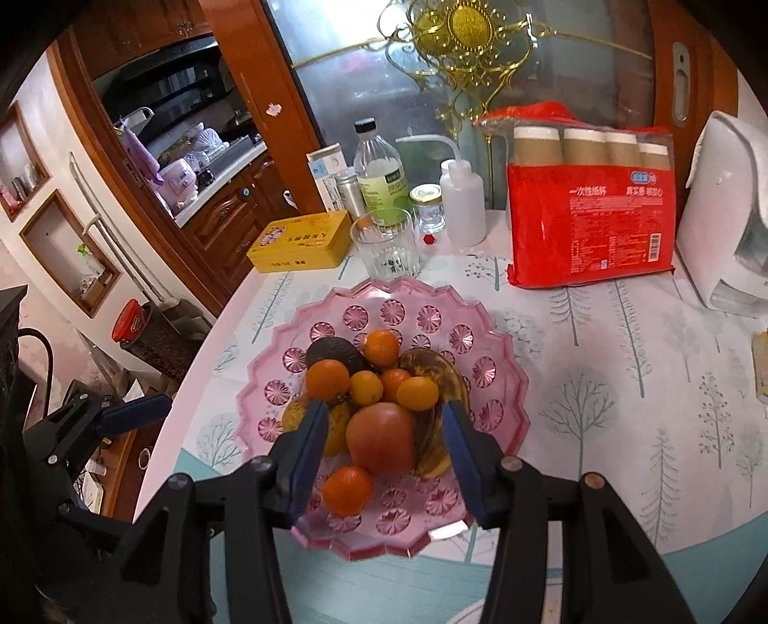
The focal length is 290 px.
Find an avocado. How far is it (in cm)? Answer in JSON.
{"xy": [331, 347], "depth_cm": 29.0}
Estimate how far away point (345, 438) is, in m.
0.252
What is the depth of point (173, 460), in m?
0.329
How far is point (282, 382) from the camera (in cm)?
31.0
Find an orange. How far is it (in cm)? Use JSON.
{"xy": [348, 488], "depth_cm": 20.6}
